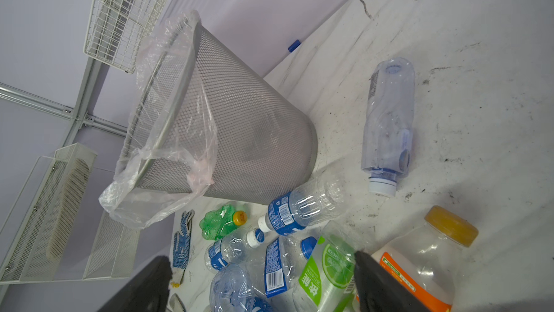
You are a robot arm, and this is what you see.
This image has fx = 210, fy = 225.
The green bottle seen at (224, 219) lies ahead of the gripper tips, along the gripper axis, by 32 centimeters.
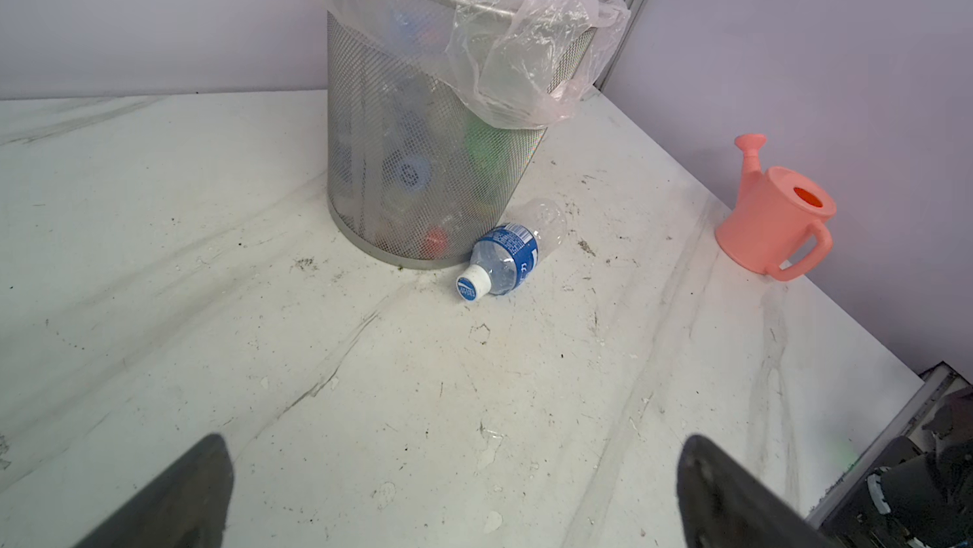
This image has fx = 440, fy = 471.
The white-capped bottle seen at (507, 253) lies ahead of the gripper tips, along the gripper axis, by 33 centimeters.
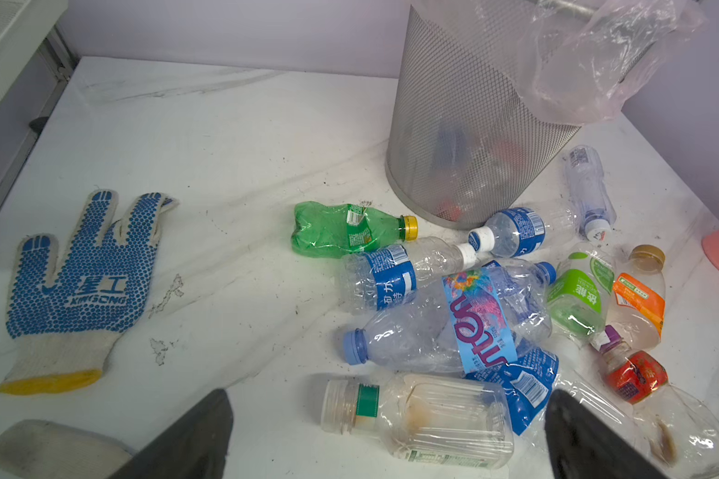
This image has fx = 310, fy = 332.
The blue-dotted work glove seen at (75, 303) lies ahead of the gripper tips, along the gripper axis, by 18 centimeters.
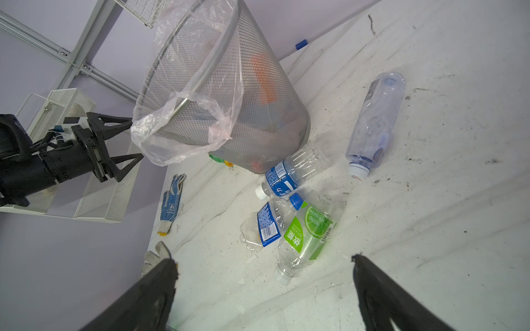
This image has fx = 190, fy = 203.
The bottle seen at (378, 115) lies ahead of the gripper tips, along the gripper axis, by 25 centimeters.
